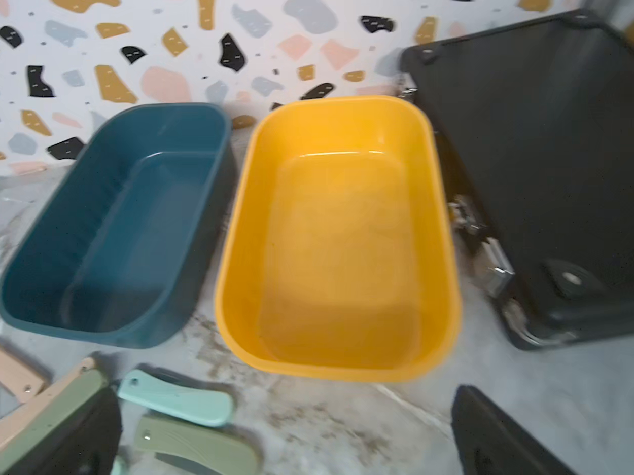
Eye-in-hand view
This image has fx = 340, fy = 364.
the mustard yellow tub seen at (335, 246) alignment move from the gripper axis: Right 41 mm and down 82 mm
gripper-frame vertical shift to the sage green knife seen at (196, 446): Down 160 mm
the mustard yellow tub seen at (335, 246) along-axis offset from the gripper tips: 209 mm
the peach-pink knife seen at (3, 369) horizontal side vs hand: Left
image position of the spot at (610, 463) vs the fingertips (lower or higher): Lower
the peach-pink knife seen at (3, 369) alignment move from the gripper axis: Left 252 mm and down 163 mm
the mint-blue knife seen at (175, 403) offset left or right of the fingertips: Left 87 mm
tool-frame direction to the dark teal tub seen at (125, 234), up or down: Down
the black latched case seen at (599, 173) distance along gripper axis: 176 mm
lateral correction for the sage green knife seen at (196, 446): Left
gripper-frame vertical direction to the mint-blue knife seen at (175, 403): Down
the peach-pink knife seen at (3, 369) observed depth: 301 mm
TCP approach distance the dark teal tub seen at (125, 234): 255 mm
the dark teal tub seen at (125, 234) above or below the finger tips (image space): Above
